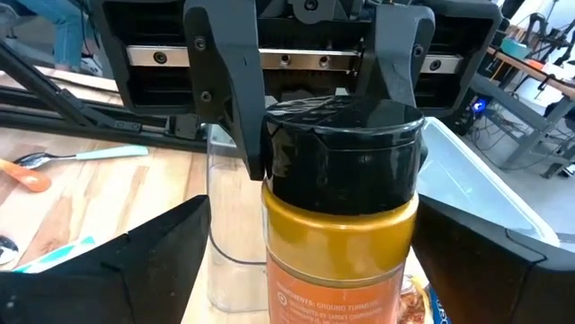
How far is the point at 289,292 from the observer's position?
8.7 cm

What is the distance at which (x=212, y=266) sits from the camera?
326 mm

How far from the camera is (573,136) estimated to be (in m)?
2.783

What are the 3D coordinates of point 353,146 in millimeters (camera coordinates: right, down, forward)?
(15, -3, 66)

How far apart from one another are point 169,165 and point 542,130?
10.413 ft

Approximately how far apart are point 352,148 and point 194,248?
5.8 centimetres

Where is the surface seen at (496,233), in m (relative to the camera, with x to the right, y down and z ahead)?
(0.053, 0.018, 0.072)

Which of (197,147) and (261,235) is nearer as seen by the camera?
(261,235)

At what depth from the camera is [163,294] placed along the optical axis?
0.238 feet

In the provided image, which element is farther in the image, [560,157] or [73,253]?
[560,157]

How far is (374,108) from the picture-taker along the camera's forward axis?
8.1cm

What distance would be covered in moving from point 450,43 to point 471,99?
334.1 centimetres

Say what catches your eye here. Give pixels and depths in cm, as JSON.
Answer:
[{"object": "spice jar", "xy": [341, 207], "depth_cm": 7.2}]

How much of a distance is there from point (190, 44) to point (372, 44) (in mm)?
77

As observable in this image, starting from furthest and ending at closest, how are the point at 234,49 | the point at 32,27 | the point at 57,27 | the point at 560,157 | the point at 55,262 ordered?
the point at 560,157, the point at 32,27, the point at 57,27, the point at 55,262, the point at 234,49

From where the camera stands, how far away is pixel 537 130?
2541 mm

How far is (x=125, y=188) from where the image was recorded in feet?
1.231

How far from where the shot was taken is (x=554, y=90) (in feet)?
8.347
